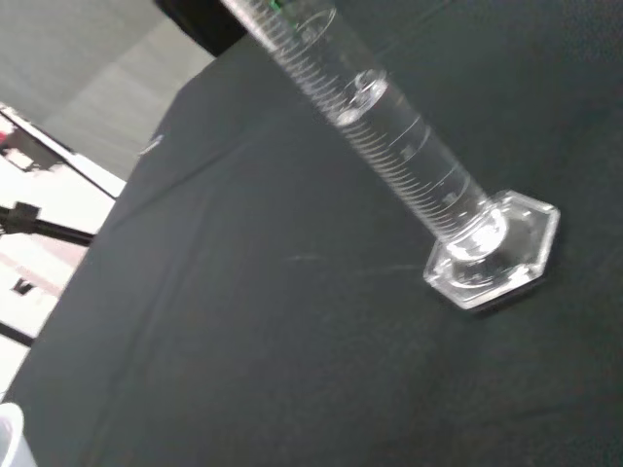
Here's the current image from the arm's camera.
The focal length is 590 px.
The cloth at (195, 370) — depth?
Approximately 37.2 centimeters.

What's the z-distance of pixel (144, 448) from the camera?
Approximately 35.6 centimeters.

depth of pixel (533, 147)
Approximately 28.8 centimeters.

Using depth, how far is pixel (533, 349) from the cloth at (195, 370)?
Approximately 22.2 centimeters.

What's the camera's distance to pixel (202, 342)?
Approximately 38.6 centimeters.

